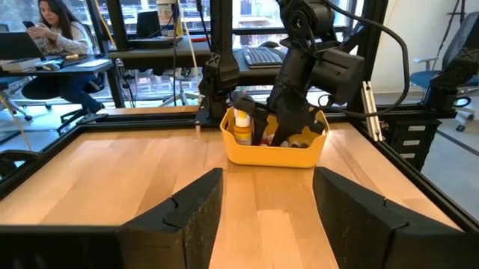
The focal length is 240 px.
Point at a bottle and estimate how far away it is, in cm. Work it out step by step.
Location: (242, 129)
Edges: (242, 111), (242, 144)
Size in the image = 144 − 111 = 33 px
Actual size ≈ 6.5 cm
Distance = focal length × actual size ÷ size in the image = 240 × 6.5 ÷ 33 = 47.3 cm
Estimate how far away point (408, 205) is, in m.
0.379
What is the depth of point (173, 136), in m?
0.605
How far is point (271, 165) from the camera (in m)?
0.473
